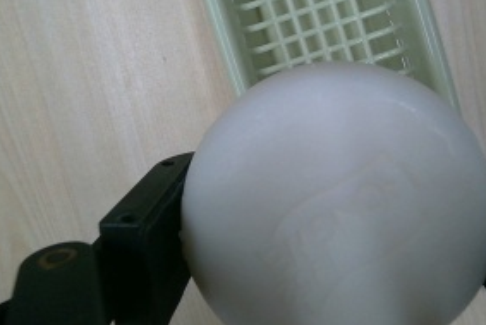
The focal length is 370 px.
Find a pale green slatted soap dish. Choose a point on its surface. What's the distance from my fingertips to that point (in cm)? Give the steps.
Where the fingertips would meet: pixel (319, 169), depth ≈ 11.2 cm
Pale green slatted soap dish: pixel (313, 0), depth ≈ 16.2 cm
Forward = object depth - fingertip depth = 16.2 - 11.2 = 5.0 cm
Right of the fingertips ≈ 0.1 cm
Down from the fingertips ≈ -7.0 cm
Distance = √(forward² + right² + down²) = √(5.0² + 0.1² + (-7.0)²) = 8.6 cm
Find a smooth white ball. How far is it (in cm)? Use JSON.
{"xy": [339, 220], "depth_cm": 6.5}
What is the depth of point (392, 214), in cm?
6.5
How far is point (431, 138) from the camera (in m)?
0.066
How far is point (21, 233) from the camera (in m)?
0.192
